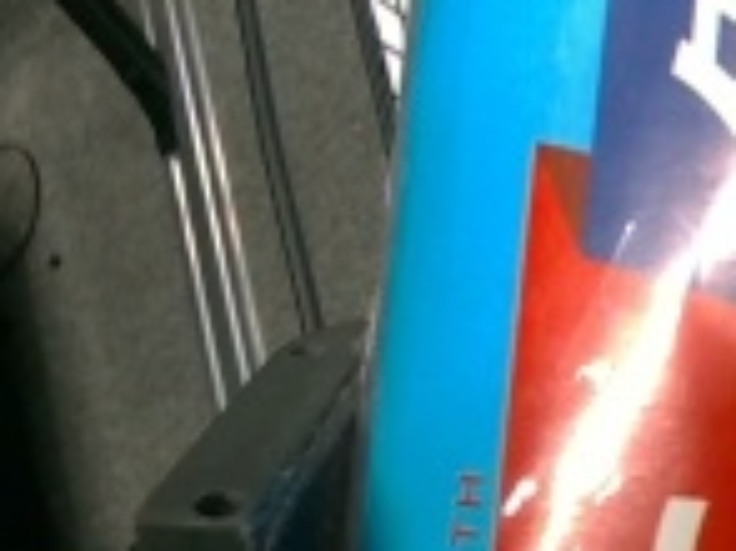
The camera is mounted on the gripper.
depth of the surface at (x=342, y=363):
0.3 feet
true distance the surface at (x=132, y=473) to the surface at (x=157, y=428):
0.2 feet
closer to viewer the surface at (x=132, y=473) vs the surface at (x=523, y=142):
the surface at (x=523, y=142)
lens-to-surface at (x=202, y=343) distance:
4.1 feet
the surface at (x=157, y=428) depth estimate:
4.2 feet
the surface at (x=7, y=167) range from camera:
4.9 feet
